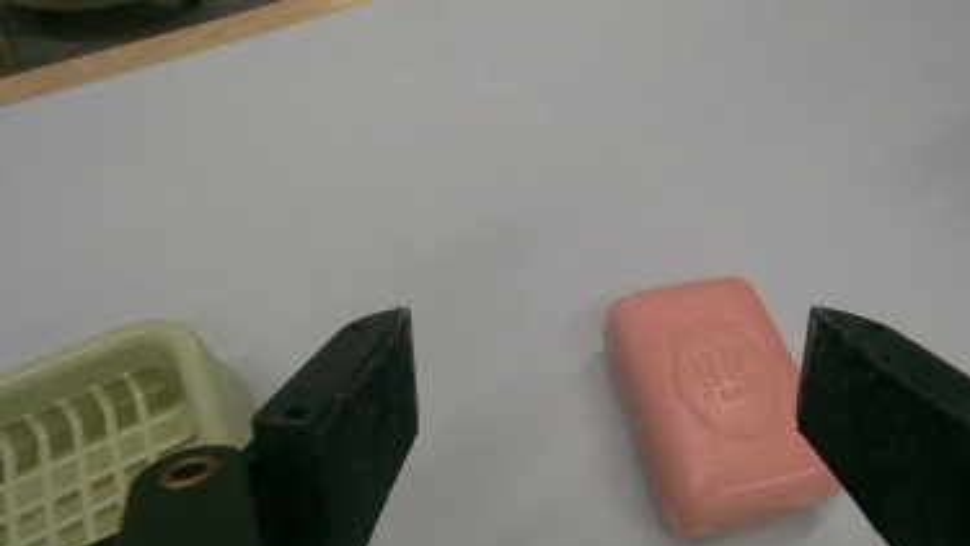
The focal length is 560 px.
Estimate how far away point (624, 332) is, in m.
0.181
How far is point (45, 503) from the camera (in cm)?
15.6
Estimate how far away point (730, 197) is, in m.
0.253
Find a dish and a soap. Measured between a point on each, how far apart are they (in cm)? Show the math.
Dish: pixel (89, 428), depth ≈ 16.9 cm
Soap: pixel (717, 399), depth ≈ 16.4 cm
Offset in the image plane ≈ 18.9 cm
Depth offset = 16.9 - 16.4 = 0.5 cm
Straight-line distance = sqrt(offset in the image plane^2 + depth offset^2) = sqrt(18.9^2 + 0.5^2) = 18.9 cm
